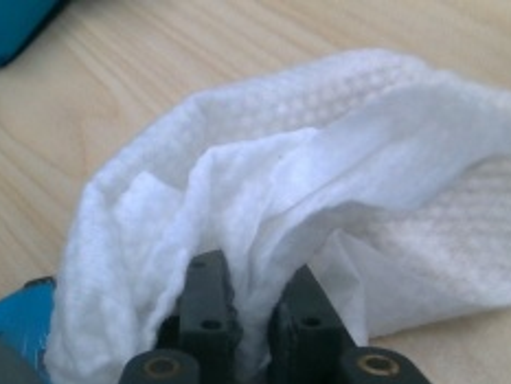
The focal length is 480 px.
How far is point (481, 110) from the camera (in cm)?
9.3
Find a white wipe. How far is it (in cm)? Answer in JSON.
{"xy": [384, 172], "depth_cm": 8.9}
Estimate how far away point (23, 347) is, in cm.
10.6
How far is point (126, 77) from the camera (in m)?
0.159
